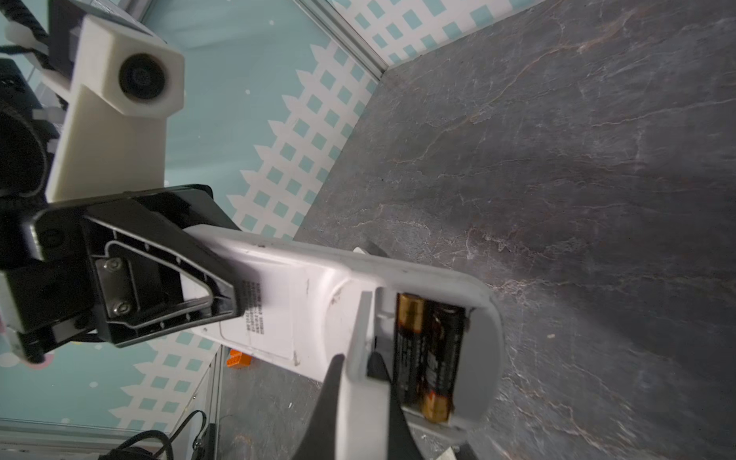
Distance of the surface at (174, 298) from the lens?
13.7 cm
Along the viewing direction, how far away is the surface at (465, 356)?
8.9 cm
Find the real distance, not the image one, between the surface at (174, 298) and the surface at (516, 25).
39.2 cm
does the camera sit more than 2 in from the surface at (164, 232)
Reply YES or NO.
YES
